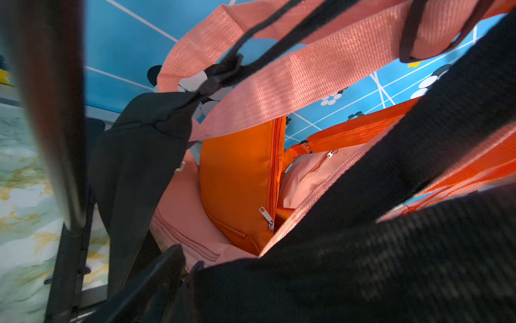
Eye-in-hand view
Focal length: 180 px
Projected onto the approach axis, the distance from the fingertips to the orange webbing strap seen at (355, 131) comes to 188 millimetres.
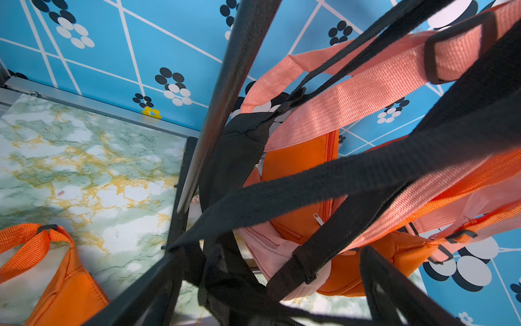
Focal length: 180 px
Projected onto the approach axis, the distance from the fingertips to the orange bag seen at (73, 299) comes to 63 millimetres.
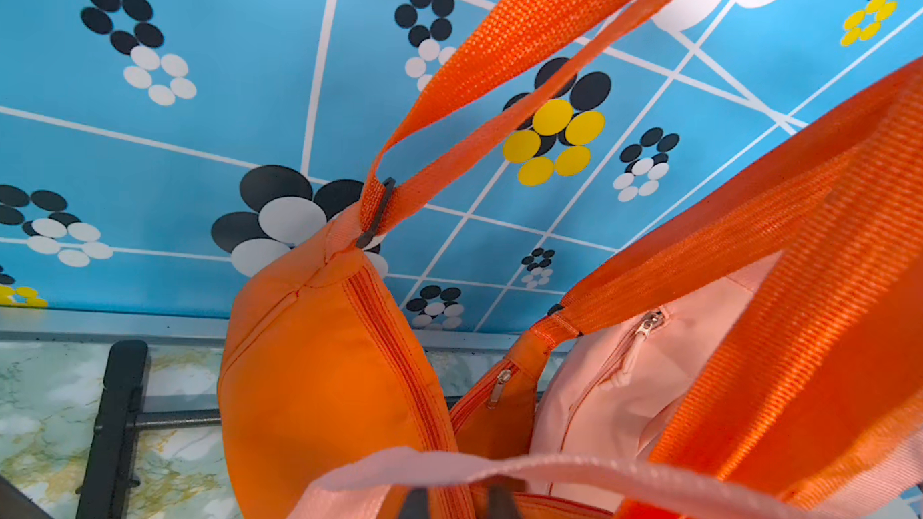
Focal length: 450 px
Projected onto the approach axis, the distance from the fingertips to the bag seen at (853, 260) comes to 23 millimetres.
